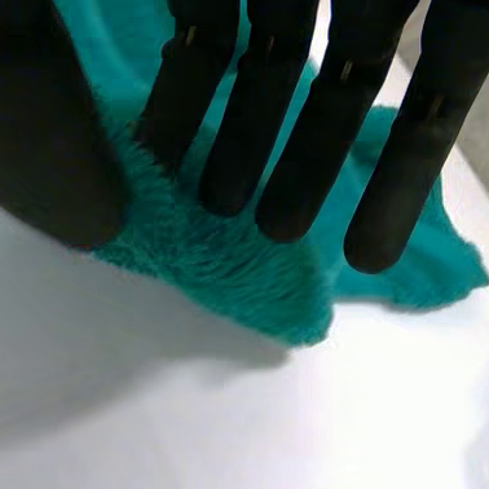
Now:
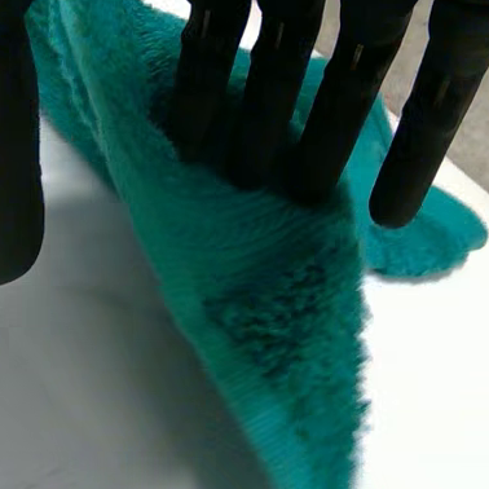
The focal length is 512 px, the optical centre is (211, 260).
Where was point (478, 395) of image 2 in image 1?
[419, 413]
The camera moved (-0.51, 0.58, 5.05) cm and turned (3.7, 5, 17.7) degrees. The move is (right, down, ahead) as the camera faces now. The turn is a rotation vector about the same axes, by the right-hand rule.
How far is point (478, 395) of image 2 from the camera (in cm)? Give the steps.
Same point in image 1: (419, 413)
Lens distortion: small
Corrected for the turn = (419, 413) rotated by (-3.7, -5, -17.7) degrees = (413, 380)
Parallax in x = 413 - 478 = -65 px
Pixels from centre = 413 - 211 = 202 px
Depth = (focal length * move right - pixels from centre * move ahead) / parallax = (512 * (-0.51) - 202 * 5.05) / (-65) = (-261.12 - 1020.1) / (-65) = -1281.22 / (-65) = 19.7 cm
